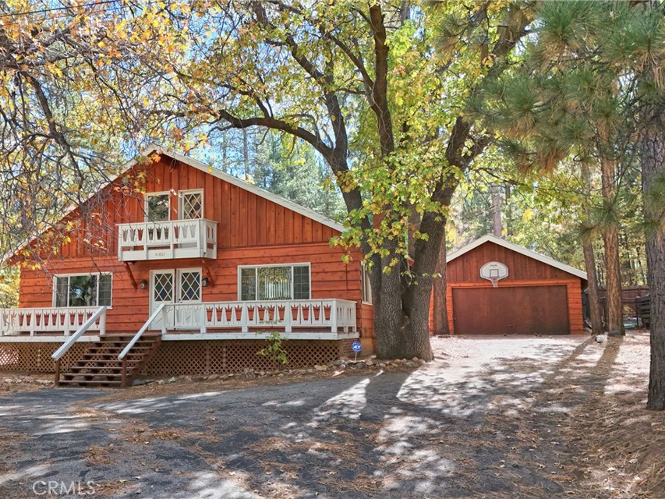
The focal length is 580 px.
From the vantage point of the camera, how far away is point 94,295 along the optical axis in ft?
56.7

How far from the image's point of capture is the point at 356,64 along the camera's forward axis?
11.5 metres

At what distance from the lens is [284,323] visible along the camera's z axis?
1432 cm

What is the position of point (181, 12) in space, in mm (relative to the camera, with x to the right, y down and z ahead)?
(-1760, -2760, 6642)

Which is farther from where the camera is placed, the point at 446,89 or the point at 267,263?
the point at 267,263

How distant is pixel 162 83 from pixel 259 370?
7733 mm

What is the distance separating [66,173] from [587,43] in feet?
22.2

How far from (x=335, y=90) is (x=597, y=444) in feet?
27.4

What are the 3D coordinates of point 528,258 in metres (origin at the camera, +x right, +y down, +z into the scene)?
(8.21, 0.38, 24.51)

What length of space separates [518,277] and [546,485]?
66.0ft

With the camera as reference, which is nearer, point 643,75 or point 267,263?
point 643,75

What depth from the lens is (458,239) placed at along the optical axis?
152 ft

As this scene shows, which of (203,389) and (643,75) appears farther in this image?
(203,389)

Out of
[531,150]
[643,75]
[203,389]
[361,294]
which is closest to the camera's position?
[643,75]

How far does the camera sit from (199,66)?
8335 millimetres

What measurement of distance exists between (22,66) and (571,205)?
11.0 meters

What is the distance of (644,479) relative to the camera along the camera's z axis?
522 centimetres

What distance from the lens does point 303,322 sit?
14.3 meters

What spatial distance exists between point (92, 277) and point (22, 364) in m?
3.21

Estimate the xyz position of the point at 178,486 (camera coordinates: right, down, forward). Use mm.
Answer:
(-1252, 1928, 4652)

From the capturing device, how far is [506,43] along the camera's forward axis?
9876mm

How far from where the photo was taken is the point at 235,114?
12.2 metres

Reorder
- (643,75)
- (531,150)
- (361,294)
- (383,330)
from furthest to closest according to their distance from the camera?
(361,294) > (383,330) > (531,150) > (643,75)
